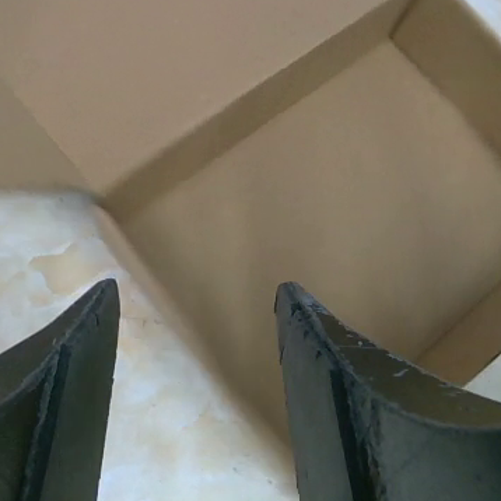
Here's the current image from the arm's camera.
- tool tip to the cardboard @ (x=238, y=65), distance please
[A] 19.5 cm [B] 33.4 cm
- A
